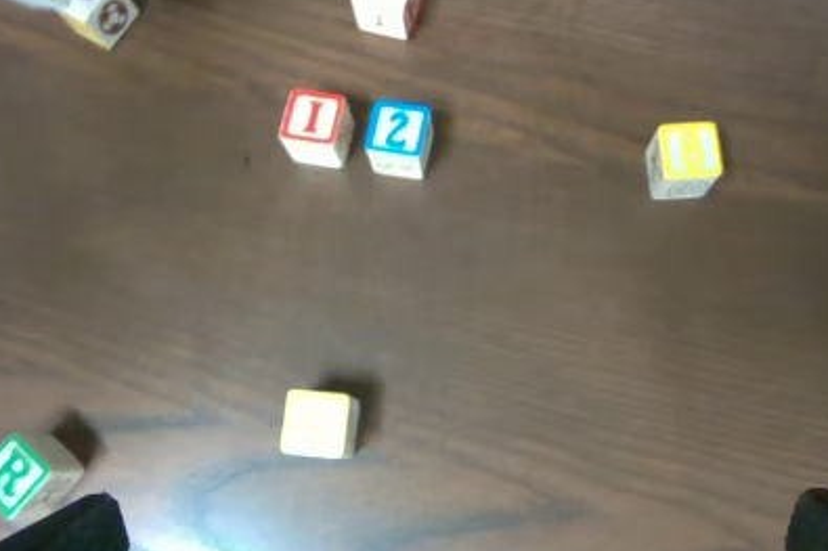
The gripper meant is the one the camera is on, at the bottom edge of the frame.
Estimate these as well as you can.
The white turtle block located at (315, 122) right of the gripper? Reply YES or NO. NO
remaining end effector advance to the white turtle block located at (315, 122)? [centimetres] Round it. 29
